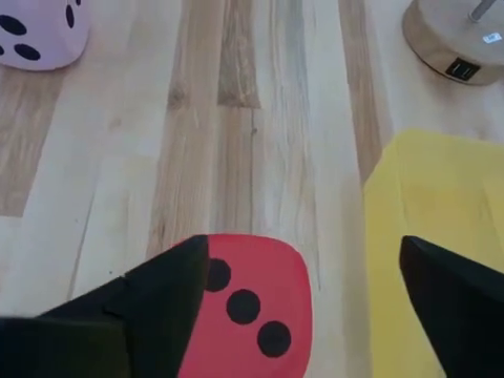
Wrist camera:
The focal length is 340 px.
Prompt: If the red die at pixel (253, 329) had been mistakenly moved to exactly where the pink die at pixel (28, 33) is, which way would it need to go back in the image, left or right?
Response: Right.

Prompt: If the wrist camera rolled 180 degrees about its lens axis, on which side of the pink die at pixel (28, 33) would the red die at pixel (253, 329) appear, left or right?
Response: Left.

